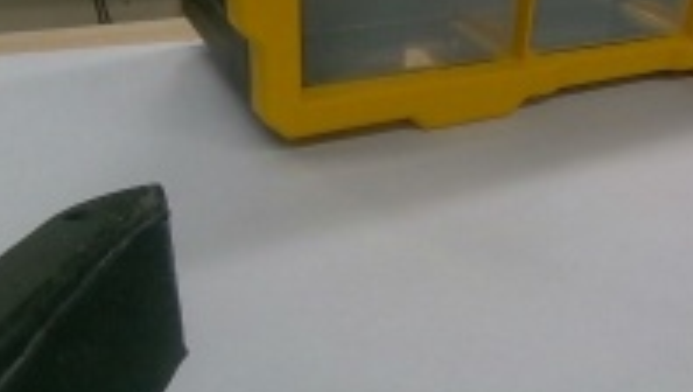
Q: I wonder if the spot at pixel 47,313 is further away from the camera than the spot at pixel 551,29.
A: nope
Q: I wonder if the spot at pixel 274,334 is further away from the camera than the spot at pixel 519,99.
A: nope
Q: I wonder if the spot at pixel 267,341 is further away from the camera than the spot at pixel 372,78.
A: nope
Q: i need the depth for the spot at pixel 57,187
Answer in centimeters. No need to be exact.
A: 31
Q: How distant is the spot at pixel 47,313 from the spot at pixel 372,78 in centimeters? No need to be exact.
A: 29
